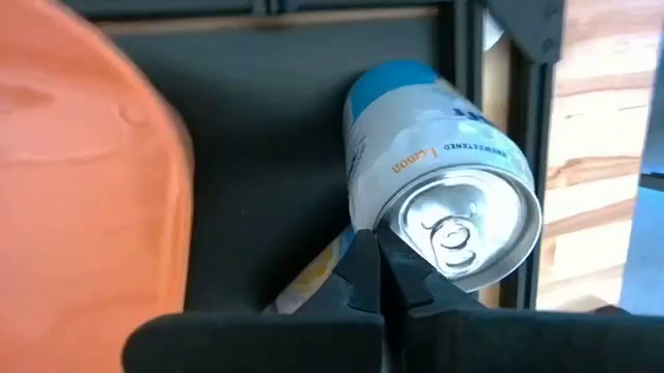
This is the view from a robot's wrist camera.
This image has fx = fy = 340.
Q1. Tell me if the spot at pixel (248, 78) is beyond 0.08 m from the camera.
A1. yep

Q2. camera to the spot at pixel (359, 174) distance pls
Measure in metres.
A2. 0.126

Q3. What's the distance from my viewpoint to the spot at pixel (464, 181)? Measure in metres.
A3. 0.109

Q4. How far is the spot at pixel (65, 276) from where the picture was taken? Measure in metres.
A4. 0.190

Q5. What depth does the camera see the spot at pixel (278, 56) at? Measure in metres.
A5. 0.196

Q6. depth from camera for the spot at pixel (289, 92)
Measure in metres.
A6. 0.203

